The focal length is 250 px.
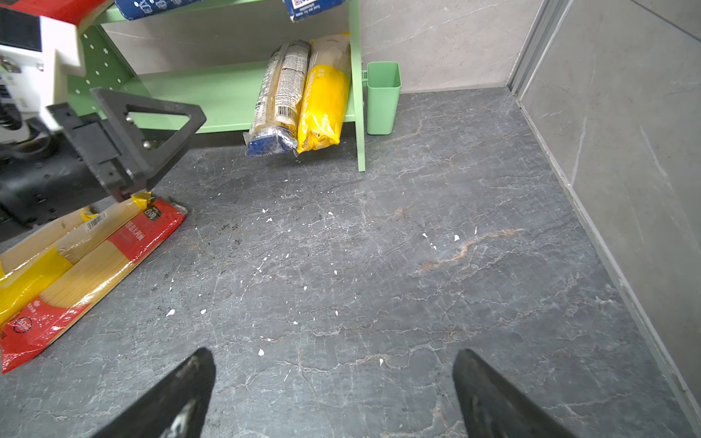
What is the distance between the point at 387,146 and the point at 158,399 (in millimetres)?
504

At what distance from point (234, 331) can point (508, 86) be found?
751 millimetres

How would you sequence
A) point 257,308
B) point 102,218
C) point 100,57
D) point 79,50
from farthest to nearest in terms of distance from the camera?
point 100,57
point 102,218
point 257,308
point 79,50

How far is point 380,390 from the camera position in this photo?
0.291 metres

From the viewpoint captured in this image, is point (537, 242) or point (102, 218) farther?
point (102, 218)

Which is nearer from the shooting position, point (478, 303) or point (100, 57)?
point (478, 303)

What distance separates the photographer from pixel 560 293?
0.323 meters

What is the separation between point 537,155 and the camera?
45.2 centimetres

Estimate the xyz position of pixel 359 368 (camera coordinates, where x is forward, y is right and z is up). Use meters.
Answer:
(0.305, 0.030, -0.175)

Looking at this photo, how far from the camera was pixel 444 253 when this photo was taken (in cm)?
37.2

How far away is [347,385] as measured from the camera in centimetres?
29.8

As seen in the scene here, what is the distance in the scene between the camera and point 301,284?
373 millimetres

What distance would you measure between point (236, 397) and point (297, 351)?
87 mm

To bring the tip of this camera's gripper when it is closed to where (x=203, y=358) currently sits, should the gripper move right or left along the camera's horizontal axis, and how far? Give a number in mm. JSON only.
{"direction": "left", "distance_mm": 45}

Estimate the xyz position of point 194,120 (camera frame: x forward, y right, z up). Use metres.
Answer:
(0.238, -0.136, 0.089)

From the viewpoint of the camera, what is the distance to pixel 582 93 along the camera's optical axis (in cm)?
43.8

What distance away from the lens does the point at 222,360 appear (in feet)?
1.077

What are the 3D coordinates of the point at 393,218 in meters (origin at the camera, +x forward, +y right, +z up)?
(0.415, 0.098, 0.000)

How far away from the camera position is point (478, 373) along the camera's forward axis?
79mm

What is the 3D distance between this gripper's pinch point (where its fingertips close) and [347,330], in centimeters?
25.4

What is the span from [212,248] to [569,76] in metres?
0.723

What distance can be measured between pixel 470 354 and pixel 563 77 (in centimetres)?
63.6

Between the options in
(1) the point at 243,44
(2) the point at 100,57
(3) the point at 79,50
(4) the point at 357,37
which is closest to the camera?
(3) the point at 79,50

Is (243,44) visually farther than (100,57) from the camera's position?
Yes

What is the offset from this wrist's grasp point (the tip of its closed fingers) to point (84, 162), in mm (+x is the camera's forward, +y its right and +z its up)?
(100, -198, 92)

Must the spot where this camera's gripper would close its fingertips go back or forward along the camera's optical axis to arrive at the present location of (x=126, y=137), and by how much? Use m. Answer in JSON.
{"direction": "forward", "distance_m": 0.101}

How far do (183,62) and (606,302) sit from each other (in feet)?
2.999
